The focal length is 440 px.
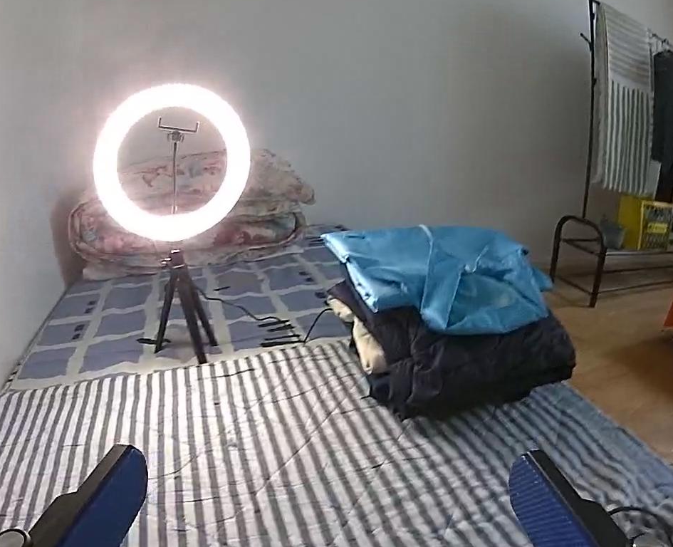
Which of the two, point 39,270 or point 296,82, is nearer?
point 39,270

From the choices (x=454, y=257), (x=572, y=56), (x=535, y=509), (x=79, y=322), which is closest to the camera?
(x=535, y=509)

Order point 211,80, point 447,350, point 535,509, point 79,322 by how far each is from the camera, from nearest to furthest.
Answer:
point 535,509 < point 447,350 < point 79,322 < point 211,80

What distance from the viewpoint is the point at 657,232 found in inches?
80.03

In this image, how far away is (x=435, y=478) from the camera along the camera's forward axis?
457 millimetres

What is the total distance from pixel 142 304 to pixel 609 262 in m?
2.476

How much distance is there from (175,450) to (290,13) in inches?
61.34

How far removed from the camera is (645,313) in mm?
1772

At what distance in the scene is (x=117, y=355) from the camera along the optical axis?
0.755m

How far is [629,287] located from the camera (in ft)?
6.893

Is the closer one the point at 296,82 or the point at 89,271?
the point at 89,271

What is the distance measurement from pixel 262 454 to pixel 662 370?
1491mm

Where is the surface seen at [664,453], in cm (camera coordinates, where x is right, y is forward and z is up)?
(87.7, 84.0, -43.9)

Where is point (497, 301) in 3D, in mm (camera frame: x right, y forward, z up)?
(231, 597, -36)

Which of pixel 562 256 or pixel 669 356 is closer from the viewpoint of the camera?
pixel 669 356

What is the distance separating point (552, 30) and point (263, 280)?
1.999 metres

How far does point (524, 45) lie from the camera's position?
1828 mm

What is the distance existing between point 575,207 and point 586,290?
55.7cm

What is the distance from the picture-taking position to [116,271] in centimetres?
119.5

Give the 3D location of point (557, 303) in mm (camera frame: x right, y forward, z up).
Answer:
(1019, 1830, -115)

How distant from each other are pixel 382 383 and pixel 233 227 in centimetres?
74.7

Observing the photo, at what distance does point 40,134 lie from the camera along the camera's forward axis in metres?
0.953

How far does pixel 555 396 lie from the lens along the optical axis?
61.2cm
